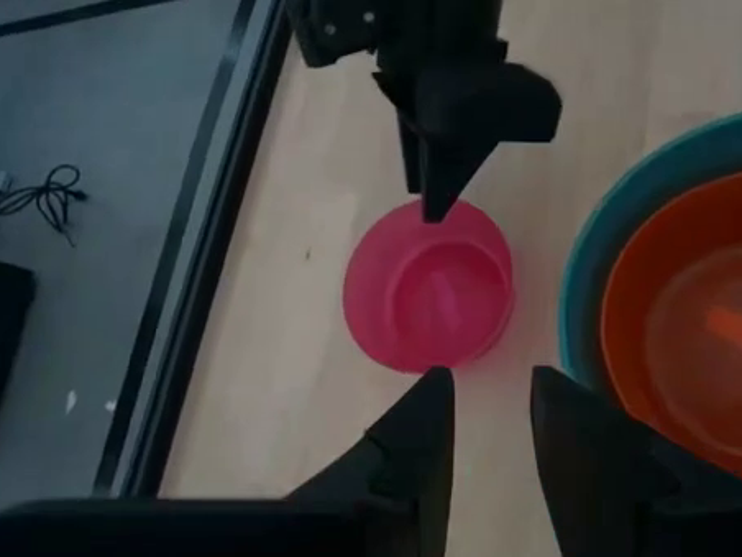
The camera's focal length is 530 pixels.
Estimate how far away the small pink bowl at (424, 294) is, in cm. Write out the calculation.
Real size ≈ 11.5 cm
Opposite edges: (343, 287), (512, 287)
Size in the image = 512 - 343 = 169 px
Distance from the camera = focal length * real size / size in the image = 530 * 11.5 / 169 = 36.1 cm
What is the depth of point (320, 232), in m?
0.44
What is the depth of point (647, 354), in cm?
24.7
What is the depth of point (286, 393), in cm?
41.0
